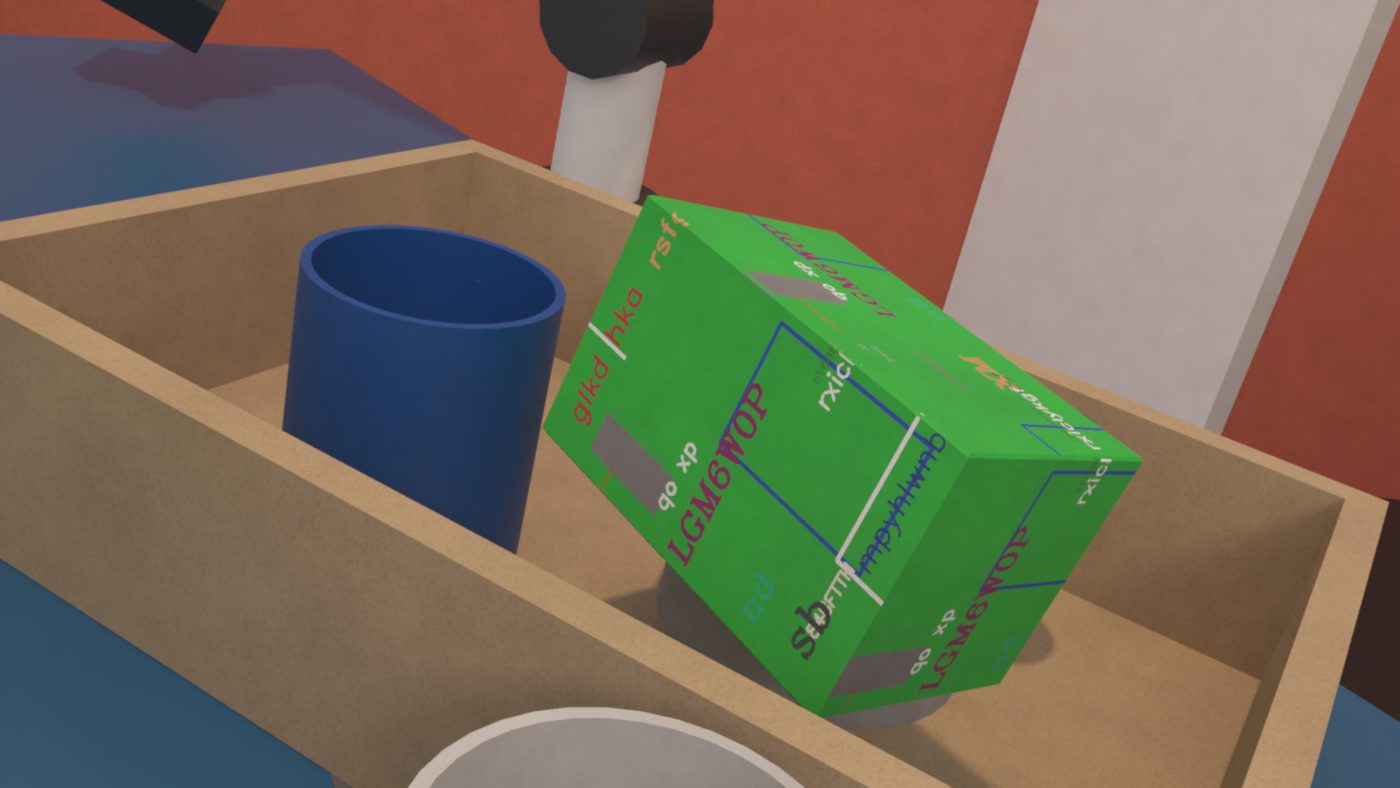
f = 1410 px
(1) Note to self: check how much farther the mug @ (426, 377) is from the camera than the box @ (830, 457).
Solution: Approximately 7.4 centimeters.
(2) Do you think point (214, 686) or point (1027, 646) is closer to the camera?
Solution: Point (214, 686).
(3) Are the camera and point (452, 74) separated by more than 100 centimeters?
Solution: Yes.
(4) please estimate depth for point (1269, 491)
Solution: Approximately 46.1 centimeters.
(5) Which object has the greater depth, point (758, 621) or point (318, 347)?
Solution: Point (318, 347).
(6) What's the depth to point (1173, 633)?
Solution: Approximately 49.0 centimeters.
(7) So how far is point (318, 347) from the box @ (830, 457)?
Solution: Approximately 15.8 centimeters.
